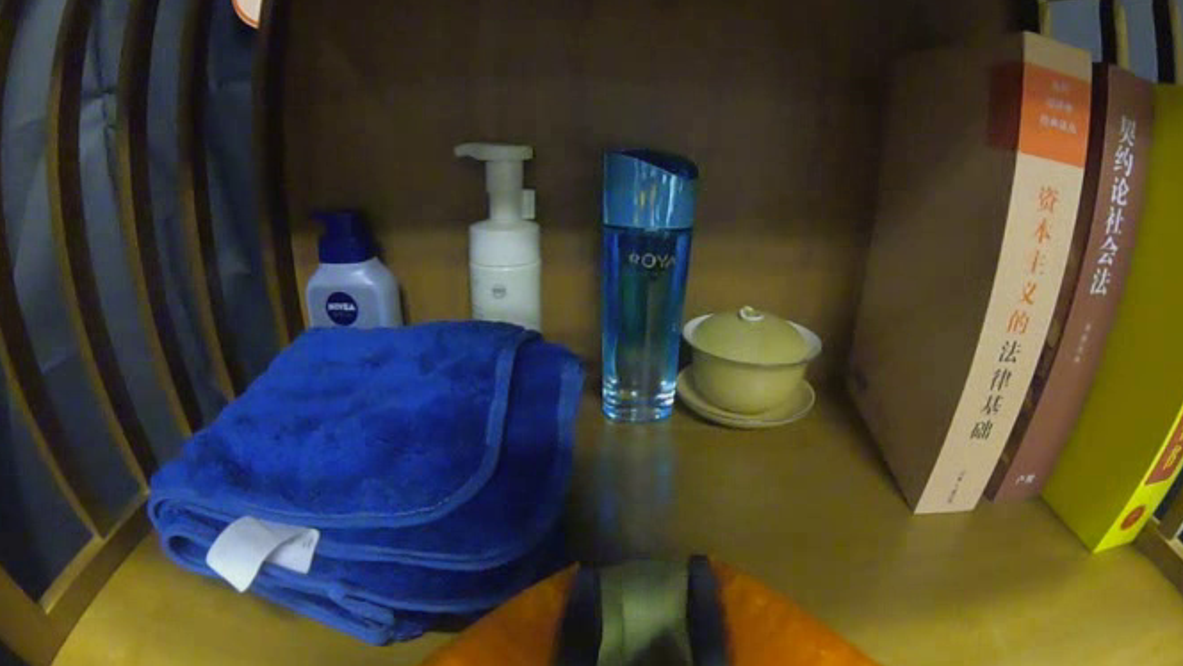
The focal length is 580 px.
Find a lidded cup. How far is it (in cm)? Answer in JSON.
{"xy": [750, 364], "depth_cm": 32.9}
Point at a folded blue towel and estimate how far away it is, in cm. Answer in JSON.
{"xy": [382, 471], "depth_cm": 20.2}
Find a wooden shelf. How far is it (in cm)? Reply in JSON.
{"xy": [909, 568], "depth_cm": 23.9}
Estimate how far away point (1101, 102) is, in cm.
18.7
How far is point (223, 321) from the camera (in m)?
0.301
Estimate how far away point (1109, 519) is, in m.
0.220
